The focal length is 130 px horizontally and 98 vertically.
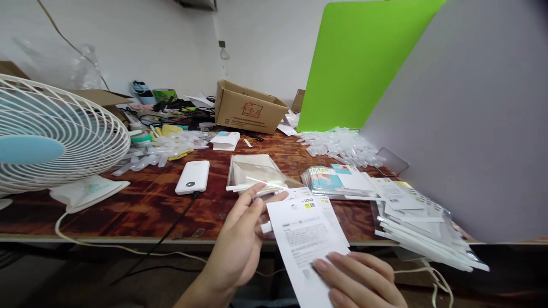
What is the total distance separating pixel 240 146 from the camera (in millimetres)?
615

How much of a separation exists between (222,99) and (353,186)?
0.61 meters

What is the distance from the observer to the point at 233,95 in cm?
52.4

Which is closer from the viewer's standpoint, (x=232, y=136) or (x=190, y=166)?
(x=190, y=166)

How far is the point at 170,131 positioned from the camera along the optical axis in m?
0.55

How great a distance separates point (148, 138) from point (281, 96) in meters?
1.71

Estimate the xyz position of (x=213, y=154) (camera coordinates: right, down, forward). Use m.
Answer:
(-0.233, -0.004, 0.531)

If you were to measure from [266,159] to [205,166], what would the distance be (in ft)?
0.66

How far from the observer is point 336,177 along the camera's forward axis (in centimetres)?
40.7

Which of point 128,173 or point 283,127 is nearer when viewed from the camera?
point 128,173

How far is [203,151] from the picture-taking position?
1.789 feet

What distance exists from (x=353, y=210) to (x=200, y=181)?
0.42m

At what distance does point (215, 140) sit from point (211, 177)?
0.23 meters

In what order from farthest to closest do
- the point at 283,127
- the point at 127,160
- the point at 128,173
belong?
the point at 283,127
the point at 127,160
the point at 128,173

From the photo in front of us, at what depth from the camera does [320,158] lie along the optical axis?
1.877 ft

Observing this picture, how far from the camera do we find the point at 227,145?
571 millimetres

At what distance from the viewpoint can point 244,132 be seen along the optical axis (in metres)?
0.72

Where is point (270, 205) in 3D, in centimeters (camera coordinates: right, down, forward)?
(-0.4, 9.7, 19.6)

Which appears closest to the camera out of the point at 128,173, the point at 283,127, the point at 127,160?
the point at 128,173

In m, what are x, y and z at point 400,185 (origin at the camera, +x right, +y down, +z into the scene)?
(0.447, 0.137, 0.469)

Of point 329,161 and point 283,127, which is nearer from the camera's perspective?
point 329,161

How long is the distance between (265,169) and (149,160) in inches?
16.65

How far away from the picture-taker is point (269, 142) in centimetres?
66.3
